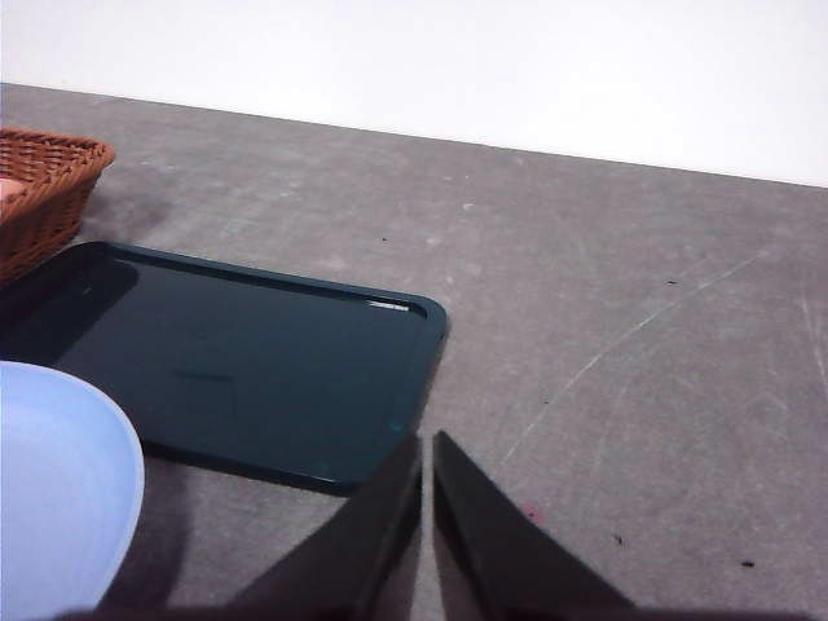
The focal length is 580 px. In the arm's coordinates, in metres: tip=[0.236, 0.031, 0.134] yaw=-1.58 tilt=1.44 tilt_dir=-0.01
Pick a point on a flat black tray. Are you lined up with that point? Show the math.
Flat black tray: pixel (232, 361)
Spot straight below the gripper: below the image
Error right in the image ≈ -0.105 m
Error up in the image ≈ 0.174 m
Image right, in the arm's axes = (cos(yaw), sin(yaw)) = (cos(-1.58), sin(-1.58)) = (-0.009, -1.000)
Image up, in the arm's axes = (-sin(yaw), cos(yaw)) = (1.000, -0.009)
Move = error right · image right + error up · image up = -0.105 · (-0.009, -1.000) + 0.174 · (1.000, -0.009) = (0.175, 0.103) m
Goal = tip + move = (0.236, 0.031) + (0.175, 0.103) = (0.411, 0.134) m
Length of the move = √(0.175² + 0.103²) = 0.203 m
Lined up (within 0.02 m)? 0.203 ≥ 0.02, so no
